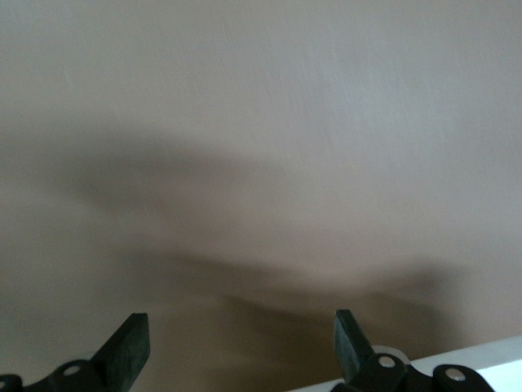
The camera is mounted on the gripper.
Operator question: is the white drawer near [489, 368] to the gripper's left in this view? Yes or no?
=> No
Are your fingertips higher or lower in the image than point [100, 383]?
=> Higher
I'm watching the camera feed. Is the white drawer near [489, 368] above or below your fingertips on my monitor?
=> Below
